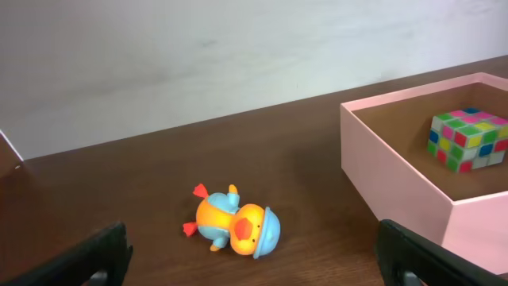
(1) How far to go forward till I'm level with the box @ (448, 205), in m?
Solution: 0.072 metres.
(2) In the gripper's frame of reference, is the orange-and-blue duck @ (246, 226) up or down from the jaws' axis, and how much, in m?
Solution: Down by 0.123 metres.
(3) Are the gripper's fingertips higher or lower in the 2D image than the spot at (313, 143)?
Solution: Lower.
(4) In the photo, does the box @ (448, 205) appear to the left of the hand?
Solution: No.
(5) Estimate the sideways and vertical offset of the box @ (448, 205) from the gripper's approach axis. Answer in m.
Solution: Right by 0.137 metres; down by 0.046 metres.
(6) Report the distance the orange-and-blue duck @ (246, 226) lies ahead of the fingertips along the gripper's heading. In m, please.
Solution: 0.133 metres.
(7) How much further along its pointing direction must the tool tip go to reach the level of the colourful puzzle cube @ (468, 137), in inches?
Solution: 7.8 inches.
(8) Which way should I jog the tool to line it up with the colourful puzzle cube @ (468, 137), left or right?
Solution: Right.
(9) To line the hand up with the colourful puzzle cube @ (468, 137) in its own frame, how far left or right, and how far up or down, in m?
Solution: Right by 0.248 metres; down by 0.052 metres.
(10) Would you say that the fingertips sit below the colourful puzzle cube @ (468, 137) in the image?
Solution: Yes.
